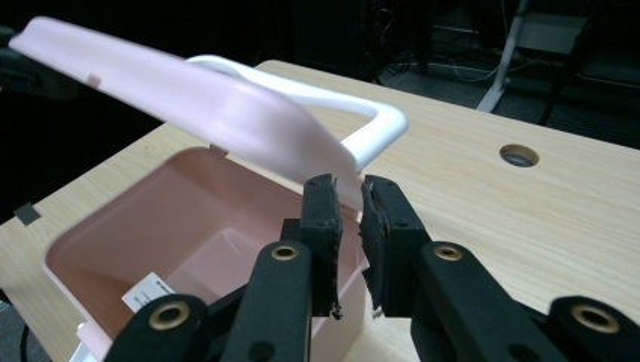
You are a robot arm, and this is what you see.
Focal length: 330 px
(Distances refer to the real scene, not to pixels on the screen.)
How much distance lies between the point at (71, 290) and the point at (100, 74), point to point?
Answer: Roughly 6.4 in.
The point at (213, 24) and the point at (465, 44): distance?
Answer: Roughly 60.5 in.
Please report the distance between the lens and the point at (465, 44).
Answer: Roughly 80.4 in.
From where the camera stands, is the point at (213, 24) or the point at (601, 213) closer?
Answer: The point at (601, 213).
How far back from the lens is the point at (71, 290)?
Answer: Roughly 8.9 in.
